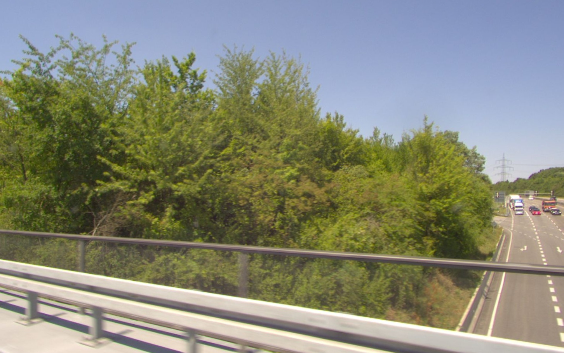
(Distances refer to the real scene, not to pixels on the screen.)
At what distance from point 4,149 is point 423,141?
86.4 ft

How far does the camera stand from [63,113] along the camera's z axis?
14.2 m

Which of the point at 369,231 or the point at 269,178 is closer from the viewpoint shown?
the point at 269,178

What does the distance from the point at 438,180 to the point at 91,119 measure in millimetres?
22111

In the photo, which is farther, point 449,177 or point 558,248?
point 558,248

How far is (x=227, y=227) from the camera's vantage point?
20583 millimetres

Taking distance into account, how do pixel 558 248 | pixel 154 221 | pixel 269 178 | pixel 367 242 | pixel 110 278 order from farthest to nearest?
1. pixel 558 248
2. pixel 367 242
3. pixel 269 178
4. pixel 154 221
5. pixel 110 278

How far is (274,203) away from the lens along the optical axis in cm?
2052

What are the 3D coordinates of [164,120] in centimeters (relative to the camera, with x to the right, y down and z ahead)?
(-467, -213, 1497)

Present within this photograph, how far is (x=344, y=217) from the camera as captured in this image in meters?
22.7

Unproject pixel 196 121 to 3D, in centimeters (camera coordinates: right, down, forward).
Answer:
(-353, -214, 1557)

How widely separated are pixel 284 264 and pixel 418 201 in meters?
13.8

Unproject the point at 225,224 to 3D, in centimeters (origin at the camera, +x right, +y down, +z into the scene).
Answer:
(-341, 272, 2241)

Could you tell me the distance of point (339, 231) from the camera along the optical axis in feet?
67.7

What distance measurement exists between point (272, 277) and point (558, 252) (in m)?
49.1

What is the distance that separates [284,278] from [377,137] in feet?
105

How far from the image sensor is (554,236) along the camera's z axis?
65288mm

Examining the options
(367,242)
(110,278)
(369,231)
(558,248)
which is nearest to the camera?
(110,278)

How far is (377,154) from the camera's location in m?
38.2

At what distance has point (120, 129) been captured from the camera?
16857 mm

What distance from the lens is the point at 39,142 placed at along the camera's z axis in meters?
14.9

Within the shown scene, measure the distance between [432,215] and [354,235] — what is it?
7.68m

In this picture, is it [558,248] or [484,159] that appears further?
[484,159]
